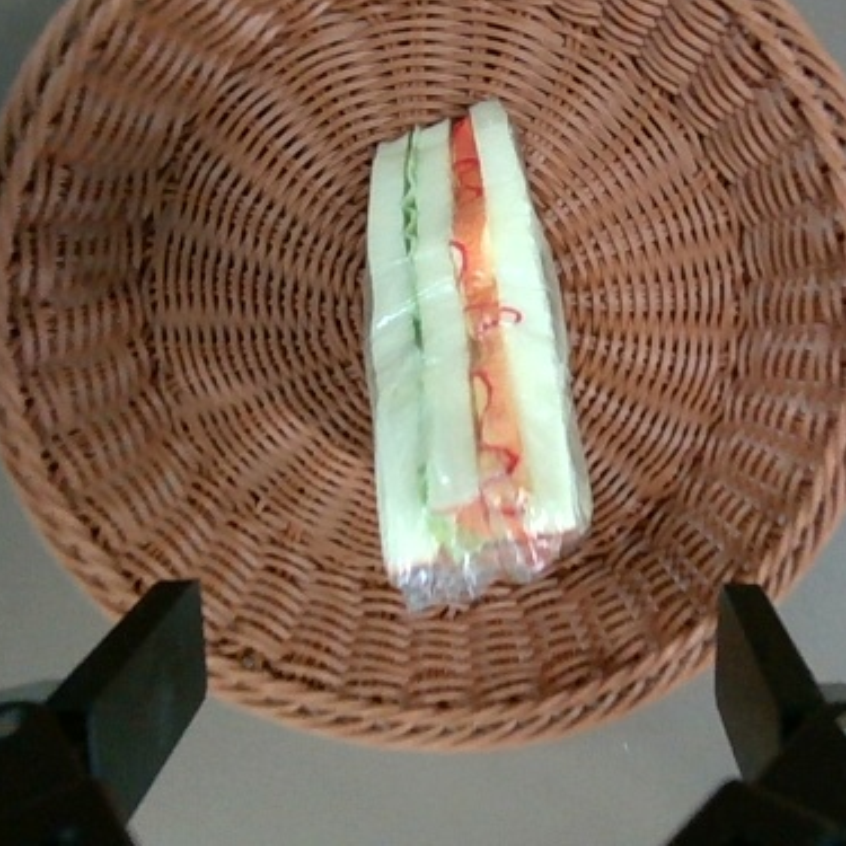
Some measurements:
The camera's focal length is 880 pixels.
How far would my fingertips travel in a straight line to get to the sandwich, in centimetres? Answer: Close to 7.6 cm.
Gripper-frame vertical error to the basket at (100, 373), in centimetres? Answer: Looks like 0.9 cm up.
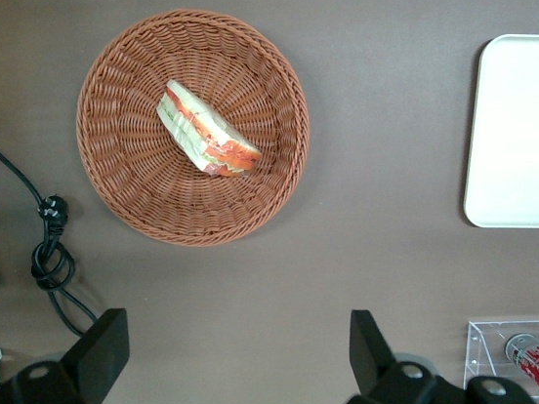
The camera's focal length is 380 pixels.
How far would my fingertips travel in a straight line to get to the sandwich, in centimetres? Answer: Close to 28.3 cm.
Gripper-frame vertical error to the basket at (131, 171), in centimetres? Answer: Looks like 2.4 cm up.
